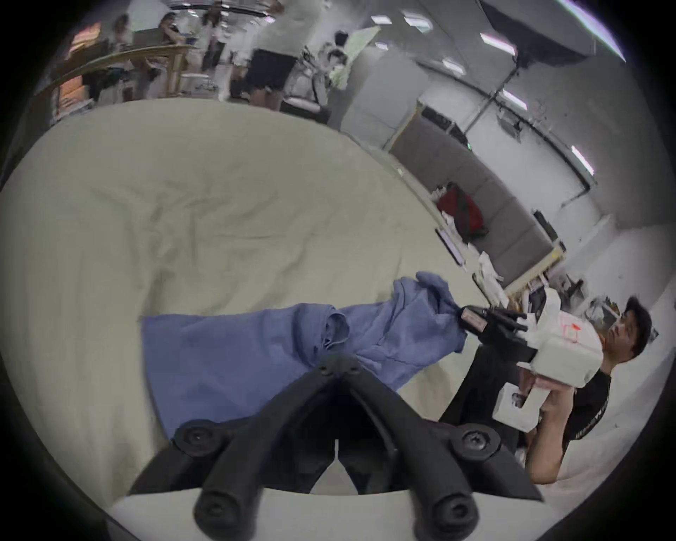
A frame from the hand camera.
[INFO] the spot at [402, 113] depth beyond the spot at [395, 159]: 142.1 cm
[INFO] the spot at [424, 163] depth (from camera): 102.4 cm
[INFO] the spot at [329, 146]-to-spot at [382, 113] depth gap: 188.8 cm
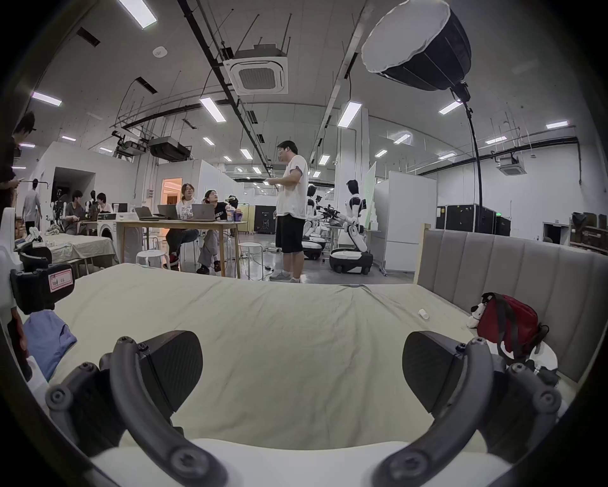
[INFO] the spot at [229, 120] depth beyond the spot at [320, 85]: 152.6 cm
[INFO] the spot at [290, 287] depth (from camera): 86.9 cm
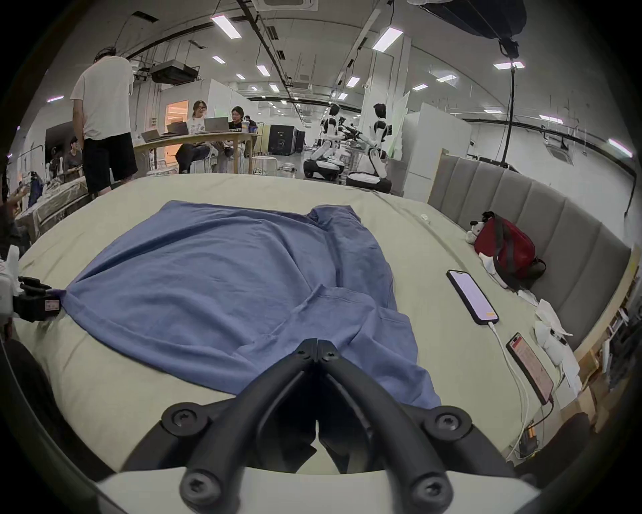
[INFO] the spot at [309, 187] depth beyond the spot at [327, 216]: 37.5 cm
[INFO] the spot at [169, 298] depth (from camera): 20.3 cm
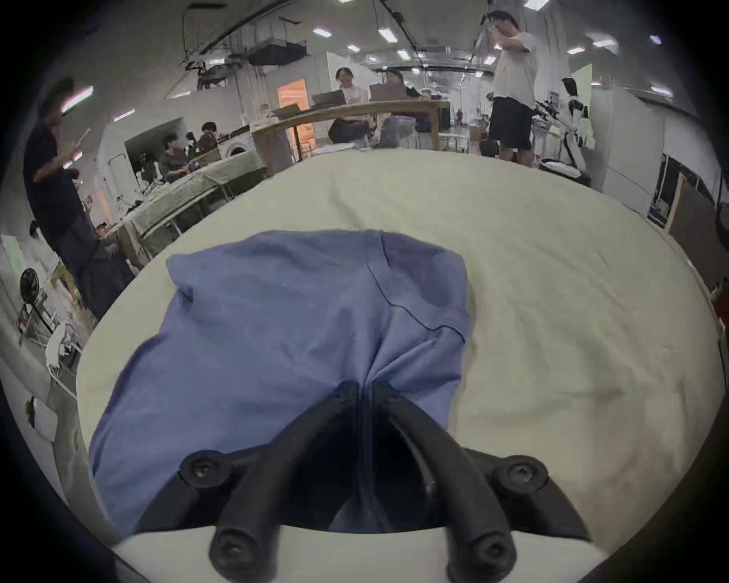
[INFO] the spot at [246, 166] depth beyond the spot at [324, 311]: 112.0 cm
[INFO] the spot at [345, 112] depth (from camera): 125.7 cm
